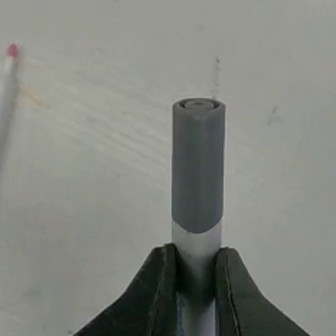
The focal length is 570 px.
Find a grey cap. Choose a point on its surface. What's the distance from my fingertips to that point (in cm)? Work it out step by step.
Where the fingertips would meet: pixel (194, 231), depth: about 14.9 cm
Grey cap: pixel (198, 162), depth: about 12.7 cm
Forward = object depth - fingertip depth = 12.7 - 14.9 = -2.2 cm
Right of the fingertips: about 0.1 cm
Down from the fingertips: about -1.8 cm
Distance = sqrt(forward^2 + right^2 + down^2) = sqrt((-2.2)^2 + 0.1^2 + (-1.8)^2) = 2.8 cm
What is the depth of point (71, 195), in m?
0.300
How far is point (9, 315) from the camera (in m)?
0.294
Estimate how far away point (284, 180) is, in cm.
32.6
